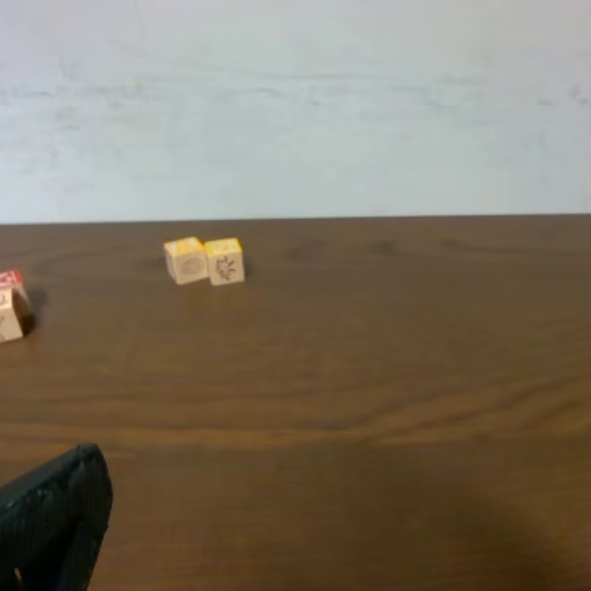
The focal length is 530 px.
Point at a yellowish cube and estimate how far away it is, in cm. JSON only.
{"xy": [222, 248], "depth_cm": 46.4}
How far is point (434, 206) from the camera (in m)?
0.606
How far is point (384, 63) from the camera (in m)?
0.524
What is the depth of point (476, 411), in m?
0.344
